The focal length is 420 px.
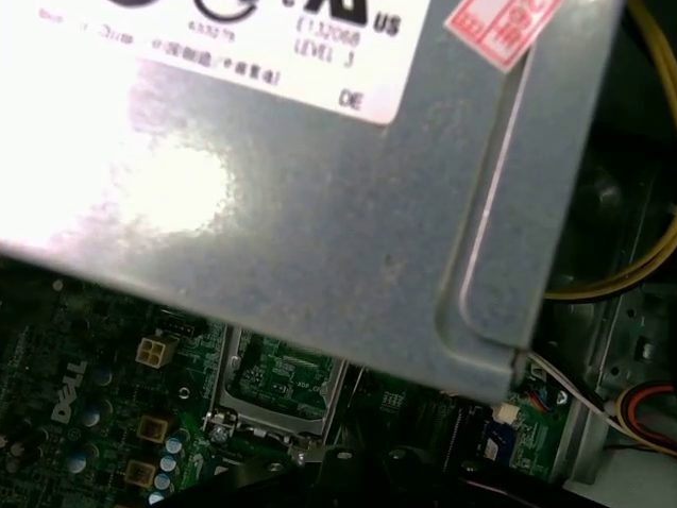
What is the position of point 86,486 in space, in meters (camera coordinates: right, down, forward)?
(-0.105, 0.097, 0.172)

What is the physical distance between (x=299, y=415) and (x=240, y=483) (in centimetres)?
9.5

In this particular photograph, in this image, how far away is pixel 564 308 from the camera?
188 mm

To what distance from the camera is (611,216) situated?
18.9 centimetres

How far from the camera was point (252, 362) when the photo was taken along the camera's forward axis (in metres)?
0.176

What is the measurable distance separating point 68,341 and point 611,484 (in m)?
0.248

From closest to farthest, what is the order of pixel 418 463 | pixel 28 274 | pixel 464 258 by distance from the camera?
1. pixel 464 258
2. pixel 418 463
3. pixel 28 274

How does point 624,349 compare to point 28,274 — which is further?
point 624,349

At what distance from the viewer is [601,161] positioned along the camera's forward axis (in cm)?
19.1

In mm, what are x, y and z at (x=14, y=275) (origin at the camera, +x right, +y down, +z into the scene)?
(-121, 8, 155)

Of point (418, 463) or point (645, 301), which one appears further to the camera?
point (645, 301)

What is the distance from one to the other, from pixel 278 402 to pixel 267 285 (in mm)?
154

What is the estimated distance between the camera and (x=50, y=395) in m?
0.174

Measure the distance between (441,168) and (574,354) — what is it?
18.7 centimetres

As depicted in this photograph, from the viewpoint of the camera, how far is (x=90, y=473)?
172 mm

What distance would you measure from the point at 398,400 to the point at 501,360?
15.0 cm

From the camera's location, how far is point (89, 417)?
17.3 centimetres

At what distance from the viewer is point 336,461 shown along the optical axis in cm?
9.3

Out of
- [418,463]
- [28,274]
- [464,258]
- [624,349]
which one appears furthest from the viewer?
[624,349]

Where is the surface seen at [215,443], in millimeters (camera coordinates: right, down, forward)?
(-51, 79, 173)

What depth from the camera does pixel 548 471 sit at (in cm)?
17.4
